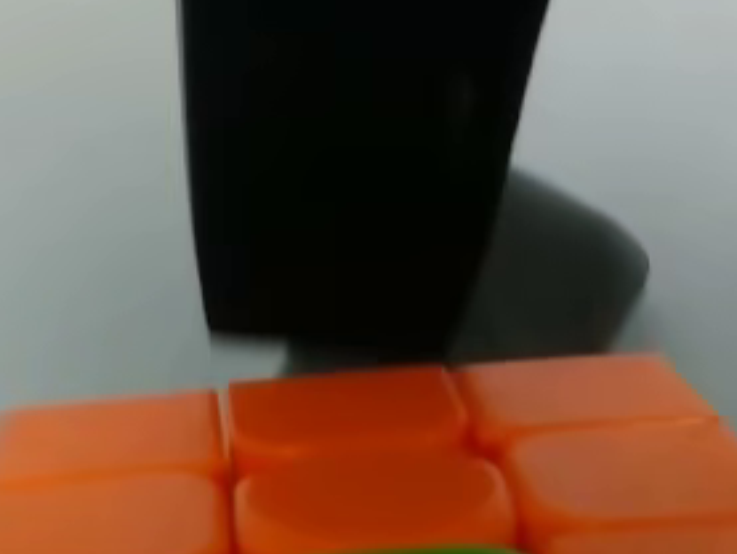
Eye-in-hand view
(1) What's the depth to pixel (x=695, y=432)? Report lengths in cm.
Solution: 11.4
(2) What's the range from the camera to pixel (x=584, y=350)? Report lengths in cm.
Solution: 31.9
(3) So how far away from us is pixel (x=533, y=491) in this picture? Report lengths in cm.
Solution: 10.5
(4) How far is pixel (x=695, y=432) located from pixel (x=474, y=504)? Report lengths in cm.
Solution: 2.0
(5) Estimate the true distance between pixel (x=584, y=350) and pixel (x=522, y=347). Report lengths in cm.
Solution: 1.2
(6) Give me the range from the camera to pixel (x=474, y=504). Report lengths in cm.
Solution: 10.2
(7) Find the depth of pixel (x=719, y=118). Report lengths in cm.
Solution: 34.9
